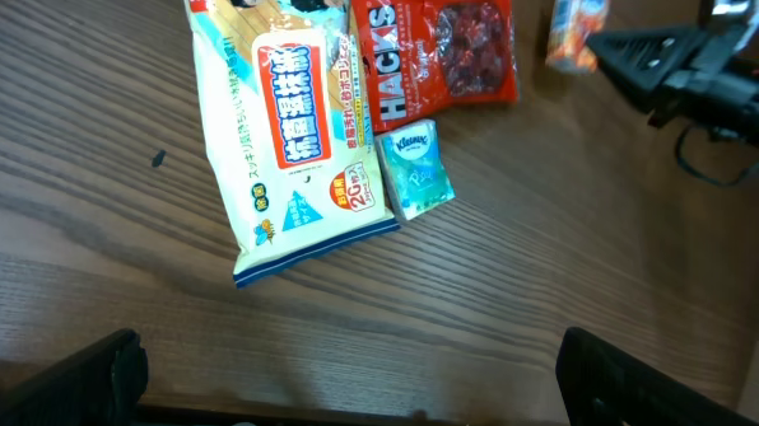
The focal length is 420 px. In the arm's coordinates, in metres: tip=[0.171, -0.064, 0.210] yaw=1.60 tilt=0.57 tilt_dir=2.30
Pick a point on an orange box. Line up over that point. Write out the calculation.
Orange box: at (582, 1)
Where the gripper would land: (212, 221)
Gap right in the image ≈ 0.327 m
Gap up in the image ≈ 0.196 m
Image right, in the arm's axes = (cos(yaw), sin(yaw)) = (cos(1.60), sin(1.60)) = (-0.029, 1.000)
Image up, in the arm's axes = (-sin(yaw), cos(yaw)) = (-1.000, -0.029)
Move = gap right × image right + gap up × image up = 0.327 × (-0.029, 1.000) + 0.196 × (-1.000, -0.029) = (-0.205, 0.321) m
Goal = tip + move = (0.171, -0.064) + (-0.205, 0.321) = (-0.034, 0.257) m
Distance to move = √((-0.205)² + 0.321²) = 0.381 m
Lined up before the move (within 0.02 m)? 0.381 ≥ 0.02, so no
